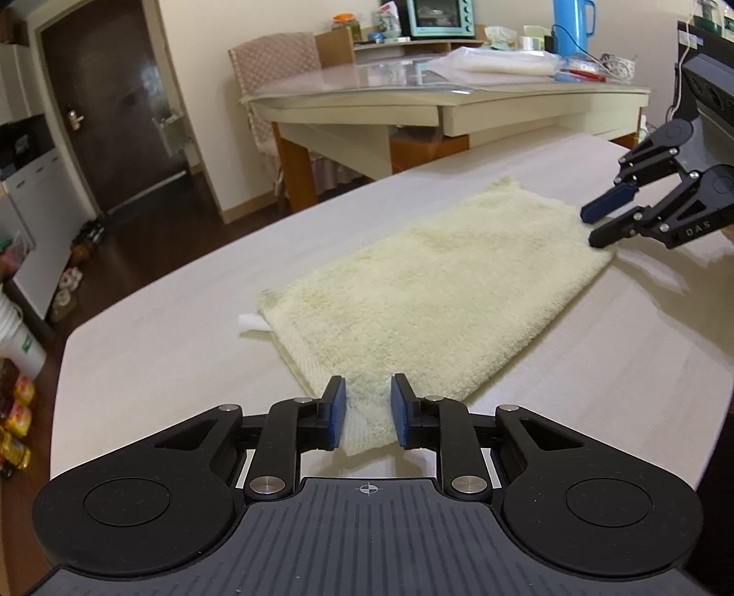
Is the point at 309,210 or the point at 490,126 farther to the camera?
the point at 490,126

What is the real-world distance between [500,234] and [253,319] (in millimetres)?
200

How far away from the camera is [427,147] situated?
411 mm

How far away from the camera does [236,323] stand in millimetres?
235

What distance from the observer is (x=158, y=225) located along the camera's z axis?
199.9 centimetres

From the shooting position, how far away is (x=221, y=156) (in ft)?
5.19

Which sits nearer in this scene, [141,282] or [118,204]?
[141,282]

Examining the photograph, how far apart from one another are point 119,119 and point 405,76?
3.02 meters

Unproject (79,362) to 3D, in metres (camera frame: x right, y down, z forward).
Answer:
(-0.263, 0.054, 0.227)

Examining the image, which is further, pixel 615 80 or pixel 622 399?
pixel 615 80

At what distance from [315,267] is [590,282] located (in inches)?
8.36

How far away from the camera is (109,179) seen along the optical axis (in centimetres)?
233.7

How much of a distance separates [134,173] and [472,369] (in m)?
3.37

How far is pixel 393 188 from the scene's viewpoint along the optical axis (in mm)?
359

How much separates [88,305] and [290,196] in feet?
4.74

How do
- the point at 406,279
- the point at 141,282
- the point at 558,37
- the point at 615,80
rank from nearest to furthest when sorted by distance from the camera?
1. the point at 406,279
2. the point at 615,80
3. the point at 558,37
4. the point at 141,282

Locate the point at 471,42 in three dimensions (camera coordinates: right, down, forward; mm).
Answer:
(590, -1477, 1467)

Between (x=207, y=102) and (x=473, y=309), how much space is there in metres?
1.77

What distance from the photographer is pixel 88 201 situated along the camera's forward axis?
2.24m

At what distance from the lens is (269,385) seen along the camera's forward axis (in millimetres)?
192

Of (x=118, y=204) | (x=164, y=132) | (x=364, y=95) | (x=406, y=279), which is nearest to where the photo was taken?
(x=406, y=279)

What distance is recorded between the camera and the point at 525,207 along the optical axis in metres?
0.28

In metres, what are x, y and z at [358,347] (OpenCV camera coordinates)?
(-0.005, 0.026, 0.196)
